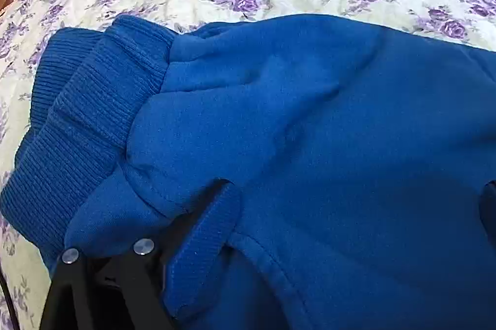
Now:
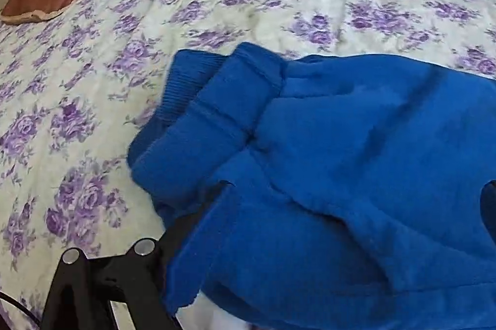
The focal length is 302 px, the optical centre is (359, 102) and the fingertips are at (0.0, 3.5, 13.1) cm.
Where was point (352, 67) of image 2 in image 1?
[266, 36]
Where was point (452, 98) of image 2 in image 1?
[405, 69]
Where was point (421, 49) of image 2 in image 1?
[369, 10]
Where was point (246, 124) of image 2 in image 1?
[117, 135]
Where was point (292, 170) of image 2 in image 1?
[179, 191]
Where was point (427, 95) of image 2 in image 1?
[370, 67]
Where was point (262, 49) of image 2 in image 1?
[147, 23]
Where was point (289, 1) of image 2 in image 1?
out of view
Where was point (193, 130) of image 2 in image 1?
[47, 151]
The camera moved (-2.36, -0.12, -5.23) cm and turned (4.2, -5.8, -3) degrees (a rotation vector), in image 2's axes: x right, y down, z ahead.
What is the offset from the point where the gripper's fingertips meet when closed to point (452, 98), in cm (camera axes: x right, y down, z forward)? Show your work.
In image 1: (405, 69)
Lens distortion: too large to triangulate
Depth: about 19.0 cm
Right of the camera: about 6.1 cm
Down from the camera: about -0.3 cm
Offset = (right, down, depth) - fingertips = (6.1, -0.3, 19.0) - (0.0, 3.5, 13.1) = (6.1, -3.8, 5.9) cm
Between the fingers? no
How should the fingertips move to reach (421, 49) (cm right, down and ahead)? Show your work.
In image 1: (369, 10)
Lens distortion: small
Corrected for the turn = (369, 10) rotated by (-4.2, 5.8, 3) degrees = (404, 34)
Parallax in x = 404 - 421 = -17 px
Pixels from centre = 404 - 359 = 45 px
Depth = (focal length * move right - pixels from centre * move ahead) / parallax = (302 * (-2.36) - 45 * (-5.23)) / (-17) = (-712.72 - (-235.35)) / (-17) = -477.37 / (-17) = 28.1 cm
Right of the camera: about 5.9 cm
Down from the camera: about -5.1 cm
Offset = (right, down, depth) - fingertips = (5.9, -5.1, 28.1) - (0.0, 3.5, 13.1) = (5.9, -8.6, 15.0) cm
Between the fingers? no
